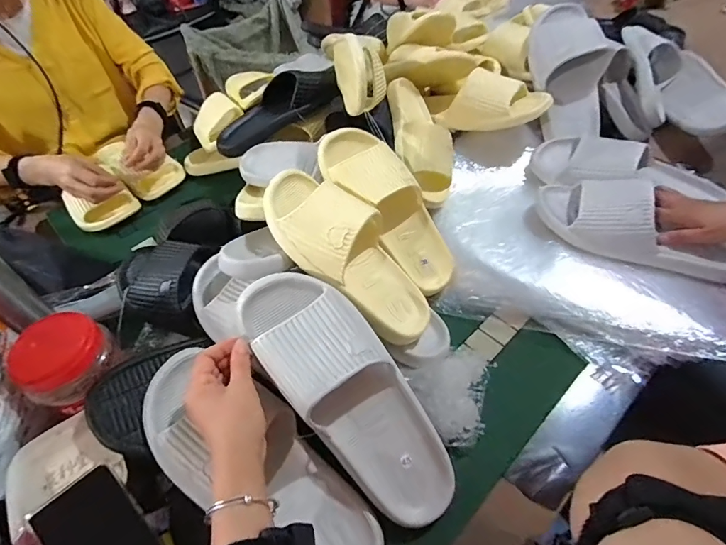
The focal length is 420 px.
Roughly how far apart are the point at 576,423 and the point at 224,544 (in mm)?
379

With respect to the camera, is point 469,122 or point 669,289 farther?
point 469,122

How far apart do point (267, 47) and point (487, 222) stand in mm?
1277

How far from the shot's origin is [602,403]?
0.487m

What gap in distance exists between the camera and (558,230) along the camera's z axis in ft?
1.952

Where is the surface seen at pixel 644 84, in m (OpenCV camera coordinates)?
(0.508, -0.341, 0.760)

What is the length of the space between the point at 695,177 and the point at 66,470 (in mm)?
916

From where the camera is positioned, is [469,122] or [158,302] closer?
[158,302]

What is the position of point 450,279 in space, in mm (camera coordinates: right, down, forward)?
(119, 8, 578)

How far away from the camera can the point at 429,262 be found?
0.582 m

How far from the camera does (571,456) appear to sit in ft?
1.531

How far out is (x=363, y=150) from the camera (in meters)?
0.543

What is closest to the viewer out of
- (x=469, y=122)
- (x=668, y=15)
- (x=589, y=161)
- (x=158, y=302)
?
(x=158, y=302)

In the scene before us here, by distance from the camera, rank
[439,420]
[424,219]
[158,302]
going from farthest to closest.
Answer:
[424,219]
[158,302]
[439,420]

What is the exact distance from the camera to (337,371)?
39.4 cm

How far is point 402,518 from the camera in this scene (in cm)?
40.9

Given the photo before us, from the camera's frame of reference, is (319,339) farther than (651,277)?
No

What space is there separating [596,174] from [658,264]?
0.155 metres

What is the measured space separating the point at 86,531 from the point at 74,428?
4.33 inches

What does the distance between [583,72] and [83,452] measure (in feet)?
2.881

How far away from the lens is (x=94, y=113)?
89.3cm

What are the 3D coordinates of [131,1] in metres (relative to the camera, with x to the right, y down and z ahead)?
(-1.167, -1.366, 2.004)

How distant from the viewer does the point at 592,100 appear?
0.707m
